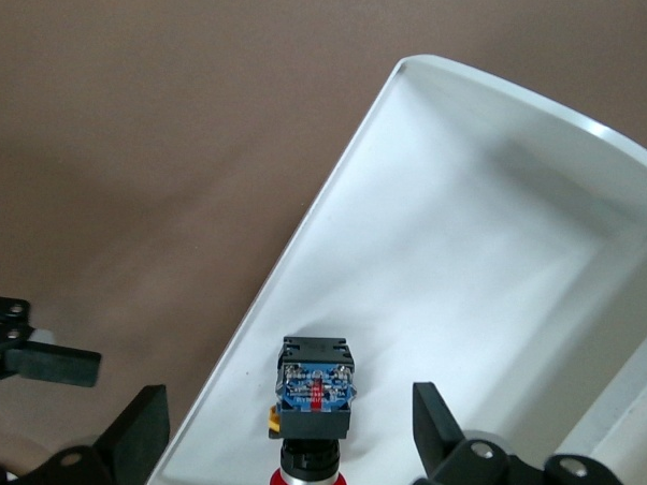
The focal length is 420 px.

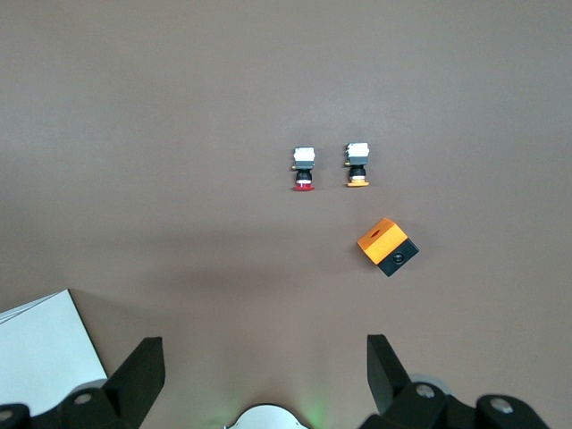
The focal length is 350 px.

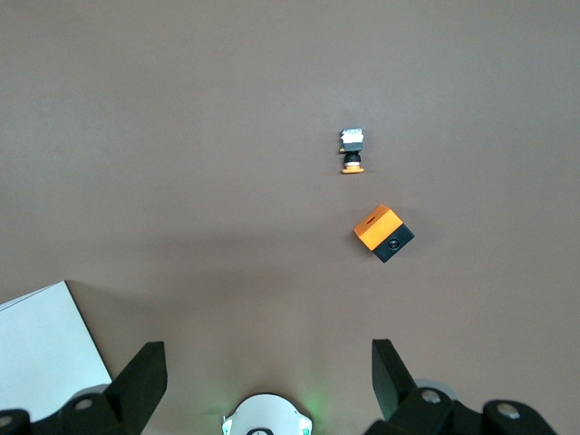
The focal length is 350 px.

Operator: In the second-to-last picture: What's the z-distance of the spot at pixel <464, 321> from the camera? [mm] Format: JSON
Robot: {"estimate_mm": 683}
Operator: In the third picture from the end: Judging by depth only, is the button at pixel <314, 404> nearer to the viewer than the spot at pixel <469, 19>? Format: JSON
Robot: {"estimate": true}
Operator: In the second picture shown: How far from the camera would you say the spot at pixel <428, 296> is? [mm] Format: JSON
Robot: {"estimate_mm": 677}
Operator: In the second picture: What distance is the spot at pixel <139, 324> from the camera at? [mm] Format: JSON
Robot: {"estimate_mm": 701}
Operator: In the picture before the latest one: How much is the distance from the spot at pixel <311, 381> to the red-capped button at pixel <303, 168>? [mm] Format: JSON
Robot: {"estimate_mm": 436}
